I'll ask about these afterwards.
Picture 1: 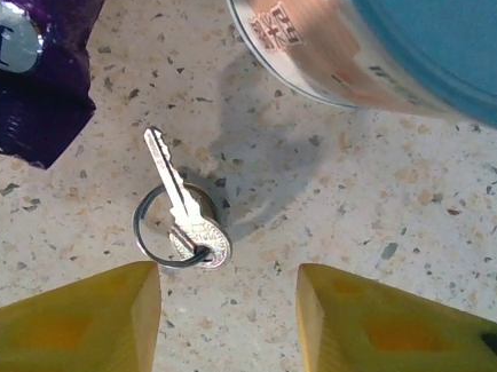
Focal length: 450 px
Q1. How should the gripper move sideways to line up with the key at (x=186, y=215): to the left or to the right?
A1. left

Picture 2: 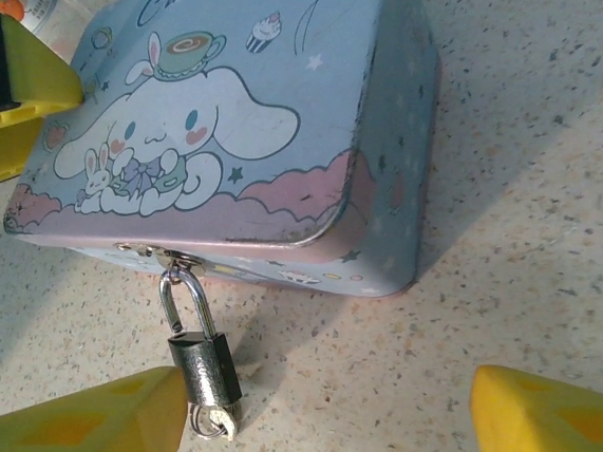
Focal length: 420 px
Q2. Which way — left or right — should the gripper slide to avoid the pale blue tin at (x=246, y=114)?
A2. right

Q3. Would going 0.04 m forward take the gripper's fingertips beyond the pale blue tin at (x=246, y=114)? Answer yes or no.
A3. no

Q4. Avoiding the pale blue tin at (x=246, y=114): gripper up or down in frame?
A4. down

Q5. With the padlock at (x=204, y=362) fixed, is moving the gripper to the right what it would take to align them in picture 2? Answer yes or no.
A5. no

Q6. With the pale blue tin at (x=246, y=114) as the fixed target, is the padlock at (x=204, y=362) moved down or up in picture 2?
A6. up

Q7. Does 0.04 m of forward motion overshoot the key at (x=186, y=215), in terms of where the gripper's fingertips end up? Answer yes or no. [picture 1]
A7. yes

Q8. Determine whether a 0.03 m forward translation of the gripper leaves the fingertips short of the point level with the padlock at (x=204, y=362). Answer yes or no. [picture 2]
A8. yes

